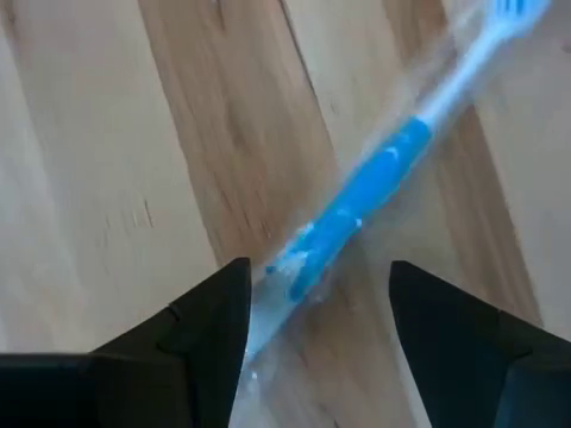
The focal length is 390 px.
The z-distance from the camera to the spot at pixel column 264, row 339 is 115mm.
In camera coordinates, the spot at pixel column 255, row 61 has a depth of 116mm.
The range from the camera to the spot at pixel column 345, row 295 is 114mm.
